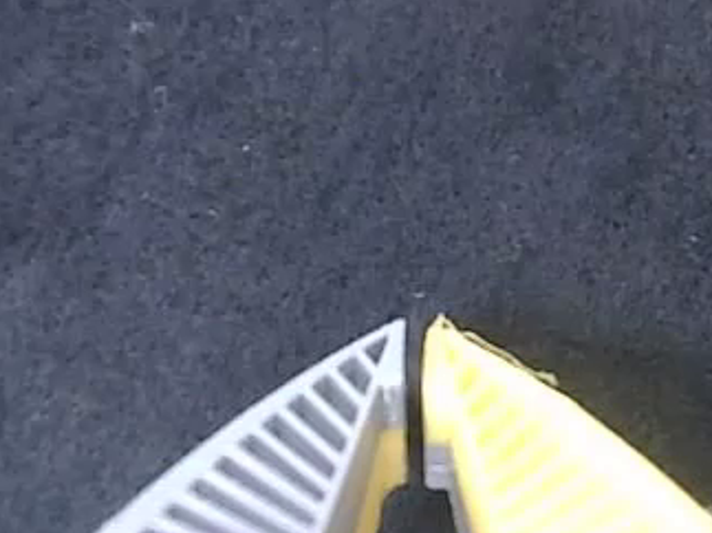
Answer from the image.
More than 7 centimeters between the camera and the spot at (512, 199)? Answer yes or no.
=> Yes
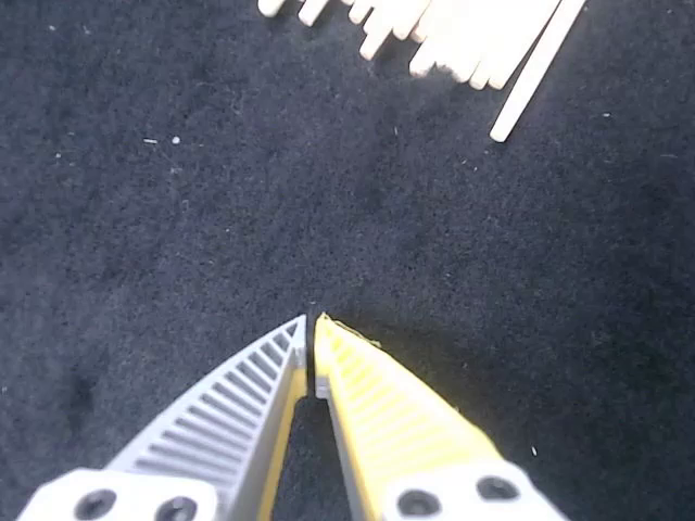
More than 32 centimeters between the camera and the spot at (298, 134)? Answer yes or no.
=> No
